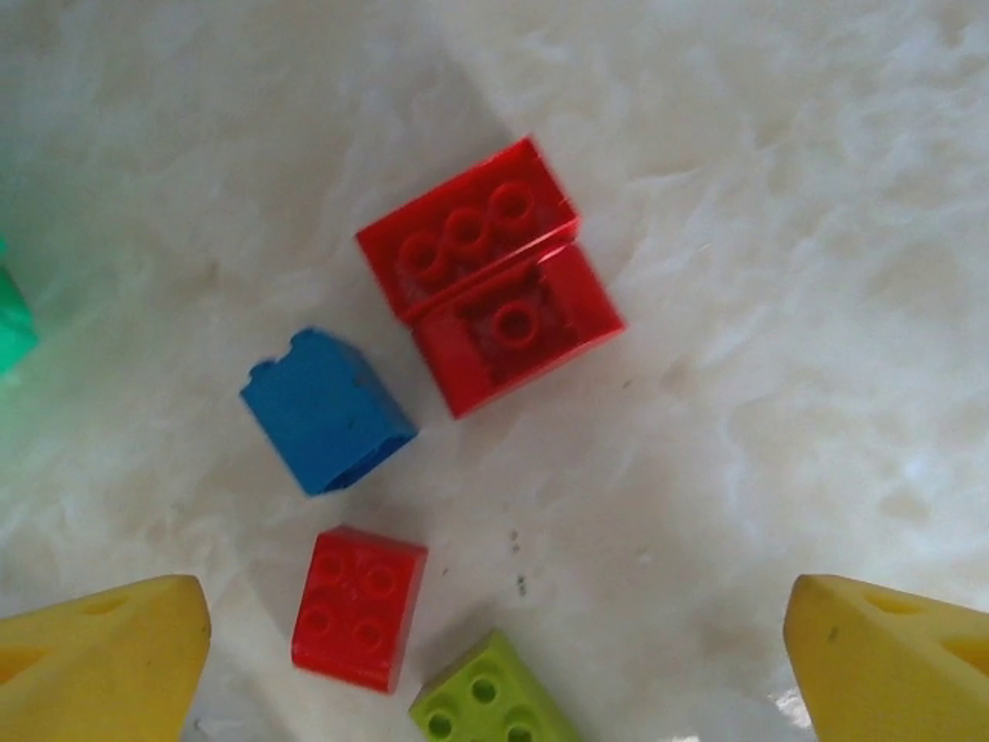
Which of the image's two halves, right or left, should you print if you want the blue lego @ [331, 418] out of the print?
Answer: Right
Which side of the image centre is crowded by the blue lego @ [331, 418], right or left?
Answer: Left
